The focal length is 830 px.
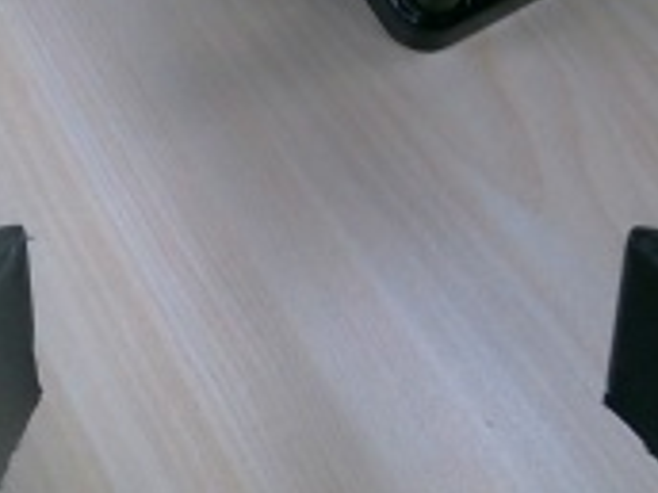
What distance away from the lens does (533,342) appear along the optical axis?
216 mm

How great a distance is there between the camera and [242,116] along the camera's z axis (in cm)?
22.7

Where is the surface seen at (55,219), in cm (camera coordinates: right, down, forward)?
(-7.4, -0.7, 21.7)

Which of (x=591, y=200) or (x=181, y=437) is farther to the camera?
(x=591, y=200)

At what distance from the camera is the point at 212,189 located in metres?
0.221

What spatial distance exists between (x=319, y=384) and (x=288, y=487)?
2.6 cm

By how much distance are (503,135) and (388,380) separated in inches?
2.89

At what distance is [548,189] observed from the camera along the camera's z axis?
0.742ft

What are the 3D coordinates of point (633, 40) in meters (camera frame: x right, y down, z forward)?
(0.084, -0.058, 0.239)

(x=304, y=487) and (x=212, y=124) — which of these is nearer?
(x=304, y=487)

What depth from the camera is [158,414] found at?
0.207 meters

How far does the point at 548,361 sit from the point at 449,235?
0.132 ft

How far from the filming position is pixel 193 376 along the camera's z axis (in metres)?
0.209

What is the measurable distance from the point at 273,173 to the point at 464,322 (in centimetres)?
6.3

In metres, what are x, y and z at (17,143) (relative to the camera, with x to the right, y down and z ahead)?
(-0.086, -0.029, 0.222)

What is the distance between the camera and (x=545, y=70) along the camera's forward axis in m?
0.235

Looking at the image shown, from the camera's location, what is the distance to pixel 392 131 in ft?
0.748

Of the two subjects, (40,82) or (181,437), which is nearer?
(181,437)

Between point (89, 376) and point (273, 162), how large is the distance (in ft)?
0.243

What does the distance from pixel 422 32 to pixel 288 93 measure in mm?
39

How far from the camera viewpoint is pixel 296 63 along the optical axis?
23.1cm
